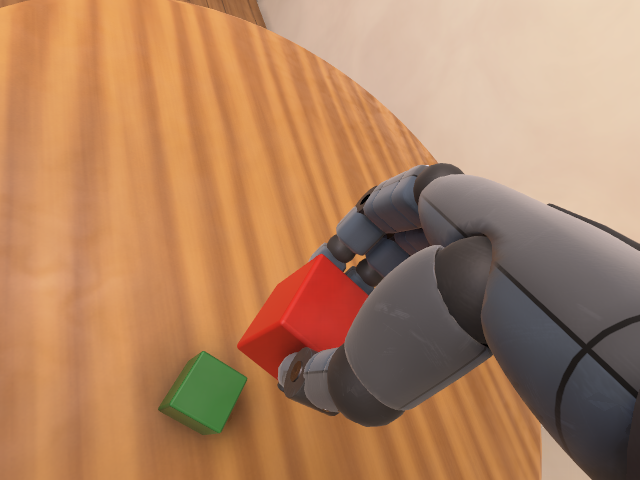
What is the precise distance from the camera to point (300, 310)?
132 millimetres

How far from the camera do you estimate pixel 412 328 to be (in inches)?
2.80

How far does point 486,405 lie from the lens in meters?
0.469

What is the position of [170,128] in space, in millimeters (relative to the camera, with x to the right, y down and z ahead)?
(-170, -126, 384)

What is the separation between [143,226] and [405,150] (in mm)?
545

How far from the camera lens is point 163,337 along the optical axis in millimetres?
279

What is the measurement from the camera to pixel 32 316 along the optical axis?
0.238 metres

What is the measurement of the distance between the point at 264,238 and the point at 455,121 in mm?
865

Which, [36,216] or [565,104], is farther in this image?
[565,104]

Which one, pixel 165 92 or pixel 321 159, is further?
pixel 321 159

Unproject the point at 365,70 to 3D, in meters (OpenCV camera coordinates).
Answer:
(0.174, -0.649, 1.297)

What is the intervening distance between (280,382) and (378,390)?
0.062 m

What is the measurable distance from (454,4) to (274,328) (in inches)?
48.36

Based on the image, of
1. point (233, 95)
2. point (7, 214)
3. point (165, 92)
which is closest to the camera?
point (7, 214)

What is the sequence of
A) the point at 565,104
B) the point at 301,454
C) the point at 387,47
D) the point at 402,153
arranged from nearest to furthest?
the point at 301,454 → the point at 402,153 → the point at 565,104 → the point at 387,47

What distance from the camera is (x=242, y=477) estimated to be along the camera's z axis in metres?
0.264

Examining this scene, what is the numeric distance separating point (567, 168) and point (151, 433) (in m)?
0.955

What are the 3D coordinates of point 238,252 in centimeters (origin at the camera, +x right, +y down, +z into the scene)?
(-8.6, 1.3, 35.8)

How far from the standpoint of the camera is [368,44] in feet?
4.208

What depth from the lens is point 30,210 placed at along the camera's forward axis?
26.8 centimetres

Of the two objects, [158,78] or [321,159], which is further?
[321,159]

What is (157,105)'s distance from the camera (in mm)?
389

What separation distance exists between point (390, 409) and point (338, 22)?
5.346 feet
